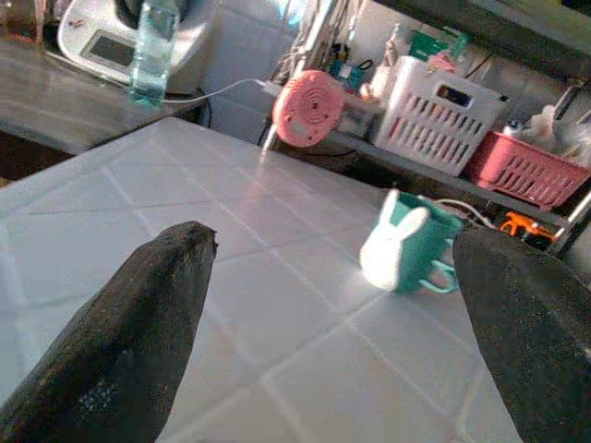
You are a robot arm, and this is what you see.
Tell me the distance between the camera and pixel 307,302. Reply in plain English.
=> As far as I can tell, pixel 307,302 is 32.5cm from the camera.
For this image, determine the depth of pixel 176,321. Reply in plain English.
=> The camera is separated from pixel 176,321 by 7.6cm.
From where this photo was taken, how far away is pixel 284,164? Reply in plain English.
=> Measured from the camera, pixel 284,164 is 74.5cm away.
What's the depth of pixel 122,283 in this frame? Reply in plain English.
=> Relative to the camera, pixel 122,283 sits at a depth of 6.8cm.
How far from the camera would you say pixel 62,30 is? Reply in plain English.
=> The z-distance from the camera to pixel 62,30 is 83.2cm.
